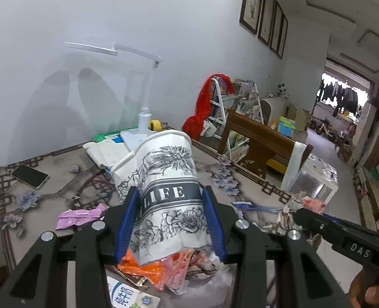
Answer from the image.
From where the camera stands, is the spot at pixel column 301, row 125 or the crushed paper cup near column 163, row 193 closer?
the crushed paper cup near column 163, row 193
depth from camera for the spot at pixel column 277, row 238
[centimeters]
7.6 centimeters
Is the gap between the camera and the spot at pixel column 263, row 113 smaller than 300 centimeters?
yep
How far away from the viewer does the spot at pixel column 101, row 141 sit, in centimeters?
67.3 centimeters
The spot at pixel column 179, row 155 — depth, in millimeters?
120 millimeters
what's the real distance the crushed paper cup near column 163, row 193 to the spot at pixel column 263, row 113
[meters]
2.128 meters
